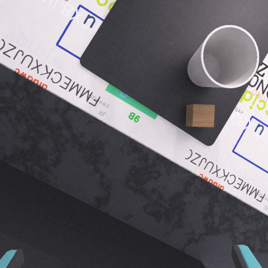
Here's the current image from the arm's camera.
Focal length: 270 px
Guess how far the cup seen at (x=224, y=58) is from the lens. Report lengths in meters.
The cup seen at (x=224, y=58) appears at a camera distance of 0.464 m.
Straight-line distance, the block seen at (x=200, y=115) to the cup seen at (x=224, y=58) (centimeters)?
The distance separating the block seen at (x=200, y=115) and the cup seen at (x=224, y=58) is roughly 11.0 cm.
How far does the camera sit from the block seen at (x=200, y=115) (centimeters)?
The camera sees the block seen at (x=200, y=115) at a depth of 45.2 cm.
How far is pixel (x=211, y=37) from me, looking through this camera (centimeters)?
Relative to the camera, pixel (x=211, y=37) sits at a depth of 39.9 cm.
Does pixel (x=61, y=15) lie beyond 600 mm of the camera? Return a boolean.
false
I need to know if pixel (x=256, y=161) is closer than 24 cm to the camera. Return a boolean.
false
